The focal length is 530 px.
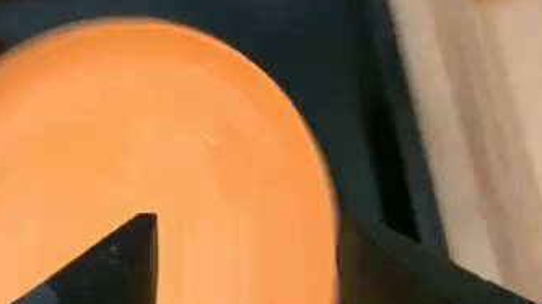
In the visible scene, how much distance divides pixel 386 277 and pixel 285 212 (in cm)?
14.7

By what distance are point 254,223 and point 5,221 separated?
14.0 centimetres

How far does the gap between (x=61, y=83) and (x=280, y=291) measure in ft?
0.56

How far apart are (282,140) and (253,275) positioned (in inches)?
2.44

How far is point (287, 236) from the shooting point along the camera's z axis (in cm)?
22.9

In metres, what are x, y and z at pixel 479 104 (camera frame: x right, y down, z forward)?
(0.094, -0.022, 0.256)

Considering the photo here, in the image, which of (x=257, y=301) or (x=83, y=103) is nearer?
(x=257, y=301)

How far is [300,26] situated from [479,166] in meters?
0.12

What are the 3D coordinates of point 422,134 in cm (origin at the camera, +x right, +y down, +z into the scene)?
(6.9, -0.8, 25.6)

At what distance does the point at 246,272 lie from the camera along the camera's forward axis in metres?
0.24

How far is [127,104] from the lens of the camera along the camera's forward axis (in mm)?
280

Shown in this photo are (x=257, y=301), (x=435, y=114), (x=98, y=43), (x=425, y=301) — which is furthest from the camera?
(x=98, y=43)

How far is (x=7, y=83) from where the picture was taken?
0.934ft

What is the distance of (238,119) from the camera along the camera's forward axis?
25.8cm

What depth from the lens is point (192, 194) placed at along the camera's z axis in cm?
25.8

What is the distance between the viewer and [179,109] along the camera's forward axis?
0.892 ft

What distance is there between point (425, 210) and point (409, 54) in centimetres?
8.5

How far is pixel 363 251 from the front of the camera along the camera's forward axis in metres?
0.10

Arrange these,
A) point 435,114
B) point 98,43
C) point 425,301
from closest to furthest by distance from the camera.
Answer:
point 425,301
point 435,114
point 98,43

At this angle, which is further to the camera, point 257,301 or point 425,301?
point 257,301

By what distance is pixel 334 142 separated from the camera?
0.862ft

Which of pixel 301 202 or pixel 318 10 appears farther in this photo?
pixel 318 10

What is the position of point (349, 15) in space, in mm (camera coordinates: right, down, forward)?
(40, -71, 283)
